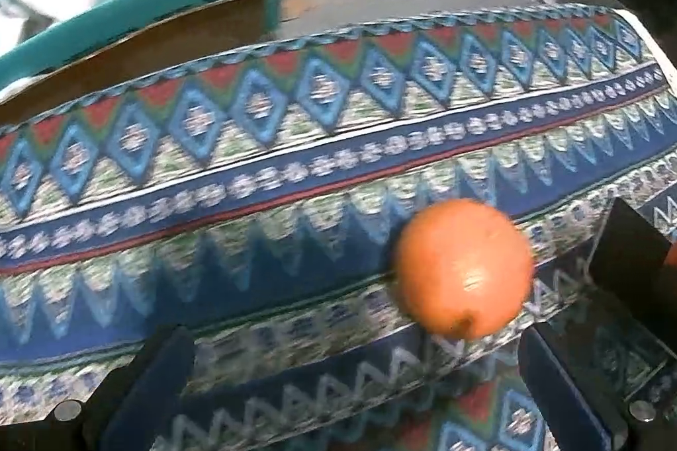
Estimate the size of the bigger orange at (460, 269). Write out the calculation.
Real span ~ 5.9 cm
Endpoints: (411, 319), (510, 220)
Span in the image = sqrt((510 - 411)**2 + (319 - 220)**2) = 140 px
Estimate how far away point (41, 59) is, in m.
0.26
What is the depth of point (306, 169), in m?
0.21
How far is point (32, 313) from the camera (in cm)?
14.6
